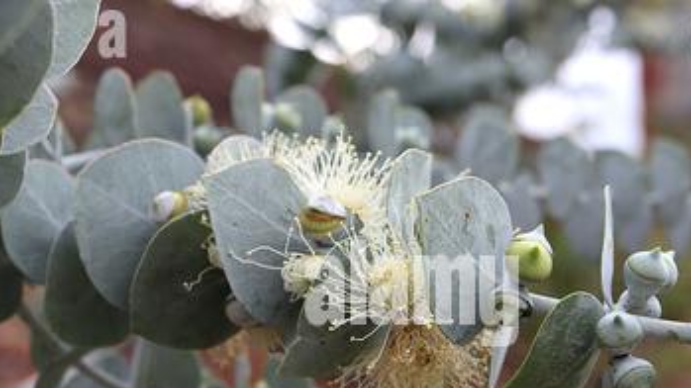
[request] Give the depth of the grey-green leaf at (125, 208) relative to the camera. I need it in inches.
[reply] 14.7 inches
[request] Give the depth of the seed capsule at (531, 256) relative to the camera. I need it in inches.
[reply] 13.2 inches
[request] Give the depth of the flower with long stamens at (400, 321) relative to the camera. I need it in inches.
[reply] 13.5 inches
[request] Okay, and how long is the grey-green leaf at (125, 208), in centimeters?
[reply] 3.7 centimeters
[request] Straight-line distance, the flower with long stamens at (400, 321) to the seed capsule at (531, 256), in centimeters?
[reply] 3.1 centimeters
